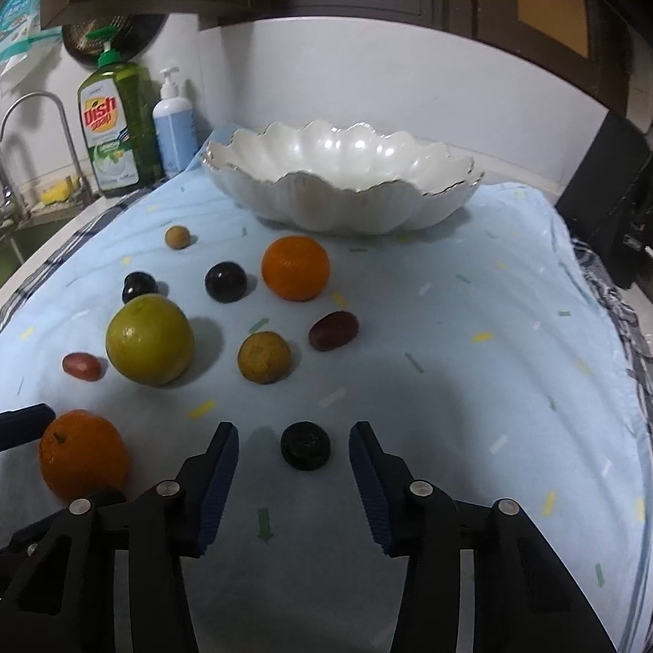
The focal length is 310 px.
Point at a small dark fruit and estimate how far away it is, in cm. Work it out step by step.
Location: (306, 445)
Endpoints: (280, 446), (330, 446)
Size in pixels = 330 - 280 = 50 px
Actual size ~ 2.2 cm
Depth = focal length * actual size / size in pixels = 310 * 2.2 / 50 = 13.6 cm
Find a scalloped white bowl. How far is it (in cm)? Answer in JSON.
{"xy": [340, 201], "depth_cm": 19.4}
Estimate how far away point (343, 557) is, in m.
0.10
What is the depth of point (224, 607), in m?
0.09
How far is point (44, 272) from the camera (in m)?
0.25
